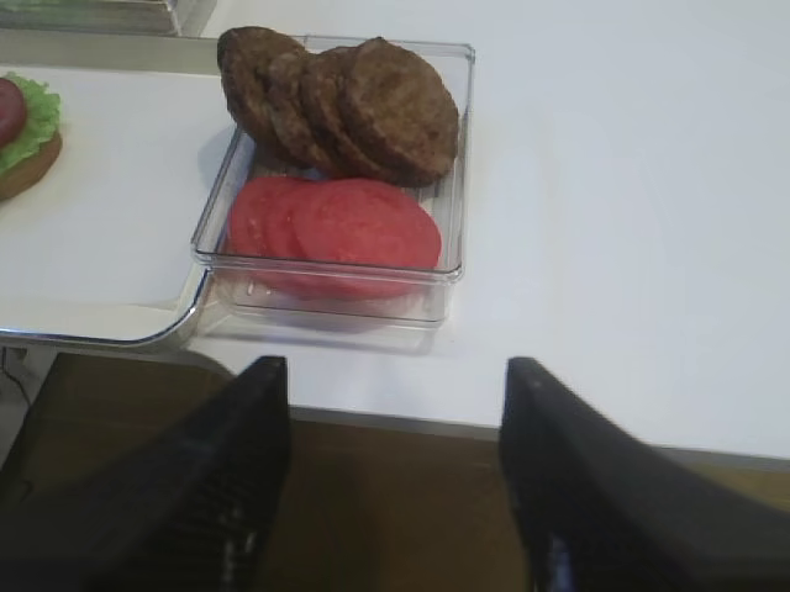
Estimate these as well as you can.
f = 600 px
Q: Where's the red tomato disc @ (12, 99) relative to the claw, left or right? Reply in plain English.
A: To line up with the red tomato disc @ (12, 99), the gripper must shift left.
Q: Find the depth of the red tomato disc @ (12, 99). (Unit: cm) Round it. Reply in plain English.
A: The camera sees the red tomato disc @ (12, 99) at a depth of 39 cm.
Q: Euclidean distance, fingertips → the brown patty @ (399, 111), in cm? Round it. Reply in plain English.
A: The brown patty @ (399, 111) lies roughly 27 cm from the fingertips.
